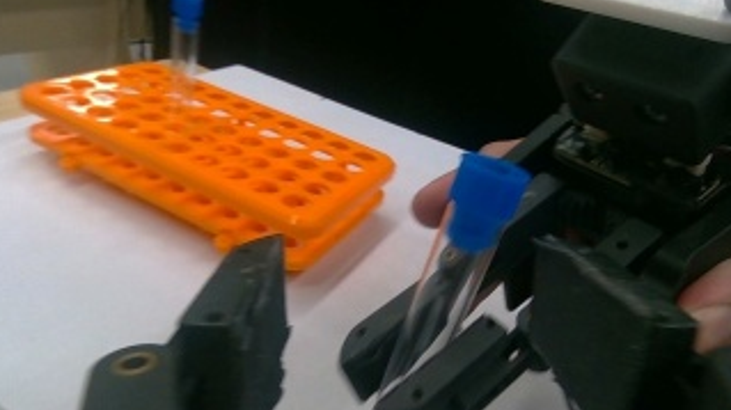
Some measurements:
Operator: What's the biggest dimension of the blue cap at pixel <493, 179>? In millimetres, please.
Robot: I'd say 22 mm.
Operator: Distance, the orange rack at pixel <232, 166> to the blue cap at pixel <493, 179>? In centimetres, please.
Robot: Roughly 23.2 cm.
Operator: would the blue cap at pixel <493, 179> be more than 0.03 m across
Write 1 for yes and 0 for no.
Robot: 0
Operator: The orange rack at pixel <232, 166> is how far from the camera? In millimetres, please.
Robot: It's roughly 308 mm from the lens.
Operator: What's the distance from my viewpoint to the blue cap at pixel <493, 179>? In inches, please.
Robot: The blue cap at pixel <493, 179> sits about 4.2 in away.
